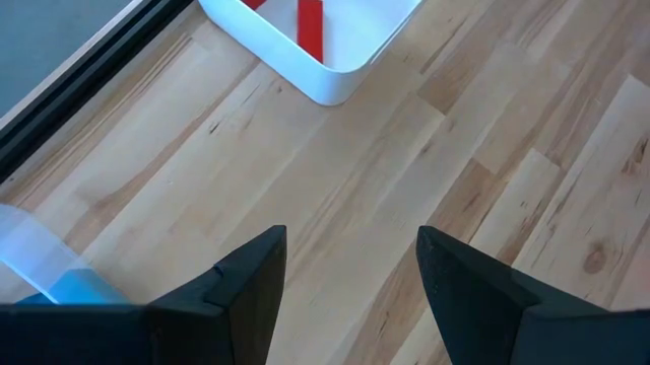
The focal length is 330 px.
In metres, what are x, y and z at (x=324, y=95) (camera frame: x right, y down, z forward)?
(-0.002, -0.080, 0.294)

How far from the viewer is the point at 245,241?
29.1cm

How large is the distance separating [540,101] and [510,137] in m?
0.055

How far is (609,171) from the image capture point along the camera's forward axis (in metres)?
0.330

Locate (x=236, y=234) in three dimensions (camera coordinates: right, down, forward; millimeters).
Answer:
(-81, 44, 291)

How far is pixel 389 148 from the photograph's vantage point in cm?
31.7

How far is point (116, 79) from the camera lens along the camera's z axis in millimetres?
308

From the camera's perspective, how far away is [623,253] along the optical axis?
31.5cm

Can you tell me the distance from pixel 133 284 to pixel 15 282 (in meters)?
0.093

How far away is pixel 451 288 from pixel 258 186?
23.8 cm

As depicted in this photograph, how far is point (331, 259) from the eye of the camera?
294 mm

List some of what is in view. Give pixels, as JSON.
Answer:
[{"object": "clear bin", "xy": [30, 254]}]

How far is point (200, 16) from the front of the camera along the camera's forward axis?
1.074 feet

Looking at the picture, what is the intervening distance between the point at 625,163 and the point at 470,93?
0.174 metres

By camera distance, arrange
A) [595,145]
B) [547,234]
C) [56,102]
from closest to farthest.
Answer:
[56,102] < [547,234] < [595,145]

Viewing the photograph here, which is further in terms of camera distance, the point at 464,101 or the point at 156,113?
the point at 464,101

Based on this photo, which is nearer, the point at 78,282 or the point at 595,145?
the point at 78,282

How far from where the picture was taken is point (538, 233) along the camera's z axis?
0.313m
